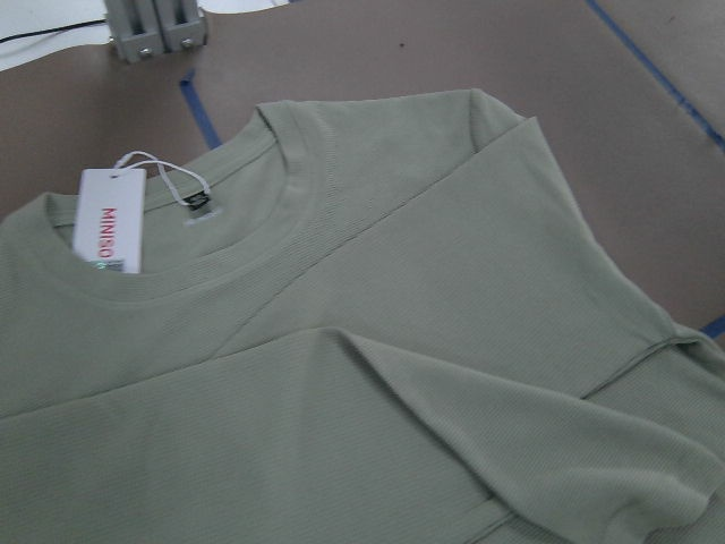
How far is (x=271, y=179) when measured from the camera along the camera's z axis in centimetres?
37.6

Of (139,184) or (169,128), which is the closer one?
(139,184)

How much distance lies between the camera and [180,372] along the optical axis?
30.6 centimetres

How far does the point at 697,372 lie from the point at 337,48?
367mm

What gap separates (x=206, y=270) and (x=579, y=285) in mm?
253

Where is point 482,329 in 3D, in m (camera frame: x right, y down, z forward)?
(0.078, 0.036, 0.346)

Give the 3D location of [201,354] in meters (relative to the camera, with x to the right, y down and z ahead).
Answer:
(-0.097, 0.047, 0.316)

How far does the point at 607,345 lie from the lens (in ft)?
1.147

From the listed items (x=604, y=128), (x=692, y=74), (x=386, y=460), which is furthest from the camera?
(x=692, y=74)

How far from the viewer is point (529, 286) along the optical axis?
1.196 ft

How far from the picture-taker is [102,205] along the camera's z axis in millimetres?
348

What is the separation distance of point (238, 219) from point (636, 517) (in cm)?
30.7

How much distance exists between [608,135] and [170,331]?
0.377 m

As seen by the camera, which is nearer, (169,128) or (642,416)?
(642,416)

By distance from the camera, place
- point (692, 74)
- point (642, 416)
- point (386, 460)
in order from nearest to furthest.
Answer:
point (386, 460) → point (642, 416) → point (692, 74)

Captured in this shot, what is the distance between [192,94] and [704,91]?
45.2 cm

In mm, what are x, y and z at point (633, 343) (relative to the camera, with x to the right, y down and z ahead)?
(180, 46, 350)

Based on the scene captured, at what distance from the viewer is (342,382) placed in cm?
31.7

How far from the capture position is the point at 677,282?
0.387m

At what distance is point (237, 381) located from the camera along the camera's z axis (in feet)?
1.003

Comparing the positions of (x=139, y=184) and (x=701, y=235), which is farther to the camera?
(x=701, y=235)

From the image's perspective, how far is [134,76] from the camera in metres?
0.400

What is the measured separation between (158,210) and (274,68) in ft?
0.512
